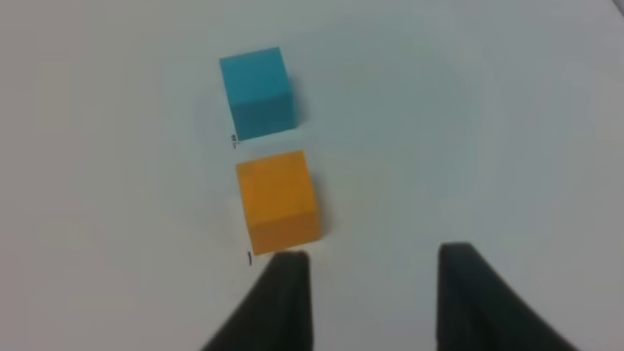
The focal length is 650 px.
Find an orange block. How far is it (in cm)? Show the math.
Location: (278, 196)
Edges: (269, 158), (289, 246)
Size in pixels = √((289 − 269)² + (246 − 158)²) = 90 px
True size ≈ 5.4 cm
Distance = focal length × true size / size in pixels = 650 × 5.4 / 90 = 39.0 cm
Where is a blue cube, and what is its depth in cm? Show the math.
Location: (254, 75)
Edges: (250, 53), (268, 134)
Size in pixels = √((268 − 250)² + (134 − 53)²) = 83 px
True size ≈ 5.6 cm
Distance = focal length × true size / size in pixels = 650 × 5.6 / 83 = 43.9 cm
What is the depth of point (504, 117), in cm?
46.3
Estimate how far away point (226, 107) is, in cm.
46.5
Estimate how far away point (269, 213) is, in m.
0.363
